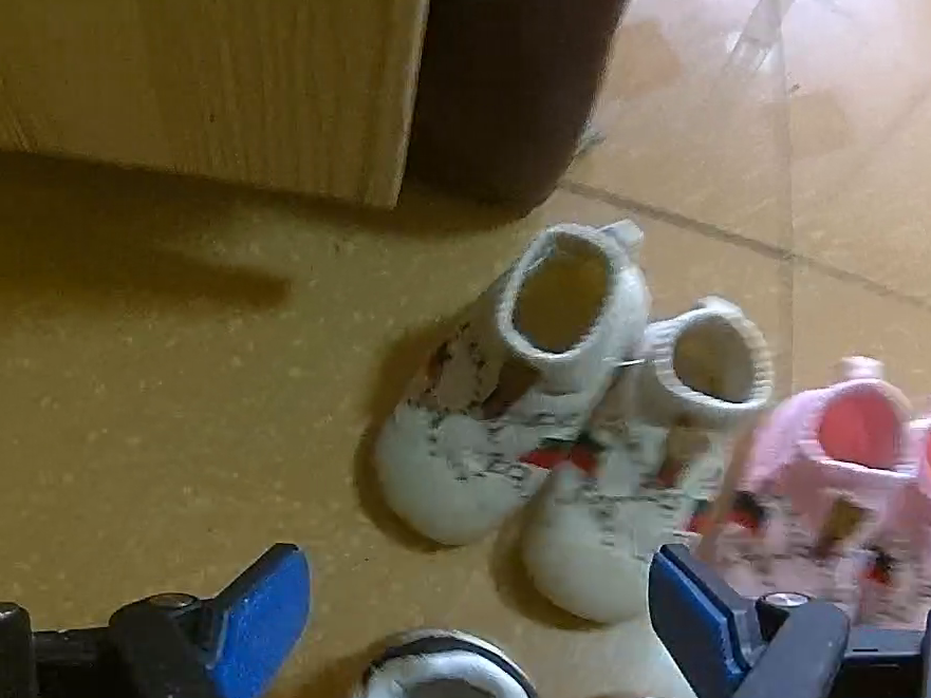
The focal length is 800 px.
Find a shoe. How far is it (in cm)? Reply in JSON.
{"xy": [496, 407], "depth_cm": 30.0}
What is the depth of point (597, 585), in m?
0.293
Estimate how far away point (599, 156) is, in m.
0.417
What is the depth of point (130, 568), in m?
0.283
